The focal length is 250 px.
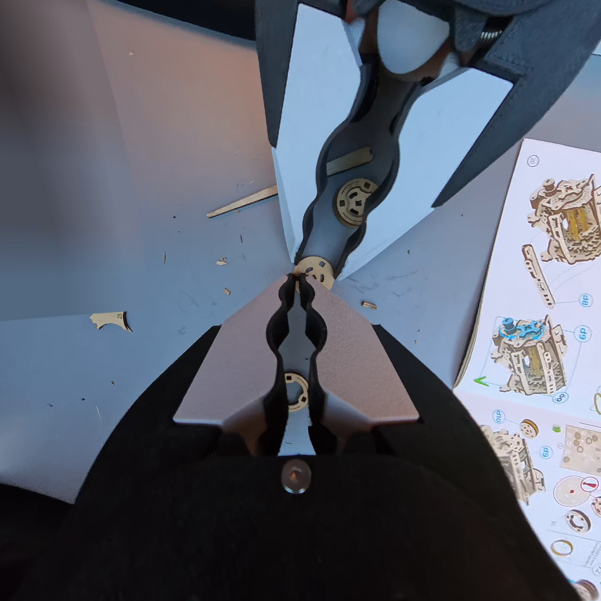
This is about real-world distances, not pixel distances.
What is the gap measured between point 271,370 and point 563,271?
184mm

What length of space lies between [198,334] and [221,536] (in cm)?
13.2

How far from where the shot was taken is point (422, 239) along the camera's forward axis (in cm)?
15.3

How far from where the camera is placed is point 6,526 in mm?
159

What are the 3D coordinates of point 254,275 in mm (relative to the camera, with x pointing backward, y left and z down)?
(-158, 29, -16)

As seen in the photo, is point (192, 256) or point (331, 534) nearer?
point (331, 534)

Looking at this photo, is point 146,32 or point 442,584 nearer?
point 442,584

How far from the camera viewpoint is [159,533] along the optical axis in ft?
0.14

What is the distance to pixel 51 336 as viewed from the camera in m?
0.17

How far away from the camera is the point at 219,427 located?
6.3 cm

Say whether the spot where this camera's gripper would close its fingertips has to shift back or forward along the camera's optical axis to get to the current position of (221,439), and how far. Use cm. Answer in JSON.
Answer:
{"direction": "back", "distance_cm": 9.3}

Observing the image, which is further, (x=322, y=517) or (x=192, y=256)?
(x=192, y=256)

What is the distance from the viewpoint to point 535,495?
0.16 meters

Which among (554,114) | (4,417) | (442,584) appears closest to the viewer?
(442,584)

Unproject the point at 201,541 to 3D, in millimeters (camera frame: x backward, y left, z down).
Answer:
(-42, 16, 40)

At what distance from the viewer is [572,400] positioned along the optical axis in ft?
0.51

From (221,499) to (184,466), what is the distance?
1.1 cm

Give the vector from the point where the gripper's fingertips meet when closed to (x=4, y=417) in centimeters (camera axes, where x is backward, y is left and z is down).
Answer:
(-1.8, 20.0, 9.3)

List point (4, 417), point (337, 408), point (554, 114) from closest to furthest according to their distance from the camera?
point (337, 408), point (554, 114), point (4, 417)

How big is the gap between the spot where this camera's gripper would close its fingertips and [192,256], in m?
0.07

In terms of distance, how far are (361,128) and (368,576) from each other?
0.597 ft

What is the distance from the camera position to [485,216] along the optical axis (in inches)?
5.91

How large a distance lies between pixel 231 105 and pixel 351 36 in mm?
94

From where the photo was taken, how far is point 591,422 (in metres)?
0.15

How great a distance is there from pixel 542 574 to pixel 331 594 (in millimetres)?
35

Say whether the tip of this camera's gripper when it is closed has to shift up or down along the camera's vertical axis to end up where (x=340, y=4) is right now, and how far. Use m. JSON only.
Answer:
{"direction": "up", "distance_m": 0.073}

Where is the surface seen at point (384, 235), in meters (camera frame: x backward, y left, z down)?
(-0.116, -0.039, -0.030)
